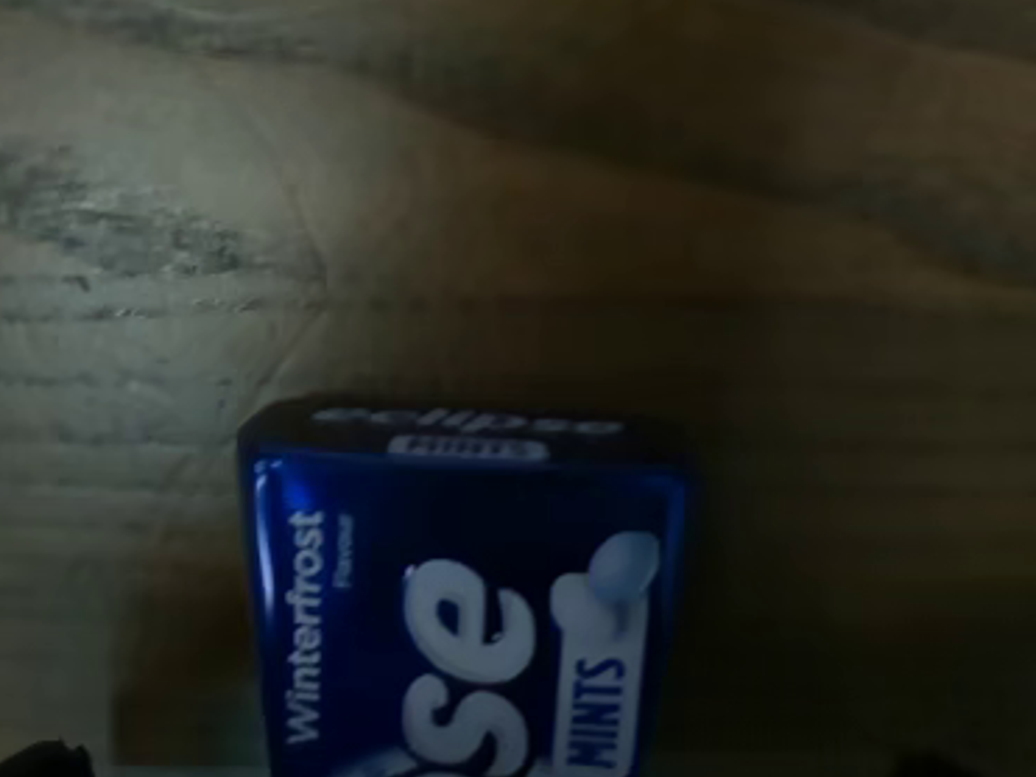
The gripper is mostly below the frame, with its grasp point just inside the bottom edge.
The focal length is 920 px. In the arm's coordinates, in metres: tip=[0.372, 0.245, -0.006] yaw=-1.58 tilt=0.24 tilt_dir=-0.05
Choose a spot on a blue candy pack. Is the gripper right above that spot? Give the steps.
Blue candy pack: at (464, 532)
Going straight down, the gripper lands at: (503, 753)
Error right in the picture ≈ -0.003 m
Error up in the picture ≈ 0.031 m
Picture right, in the arm's axes = (cos(yaw), sin(yaw)) = (cos(-1.58), sin(-1.58)) = (-0.009, -1.000)
Picture up, in the arm's axes = (-sin(yaw), cos(yaw)) = (1.000, -0.009)
Move = error right × picture right + error up × picture up = -0.003 × (-0.009, -1.000) + 0.031 × (1.000, -0.009) = (0.031, 0.003) m
New position = tip + move = (0.372, 0.245) + (0.031, 0.003) = (0.403, 0.248) m
Distance to move = √(0.031² + 0.003²) = 0.031 m
Lined up (within 0.02 m)? 0.031 ≥ 0.02, so no
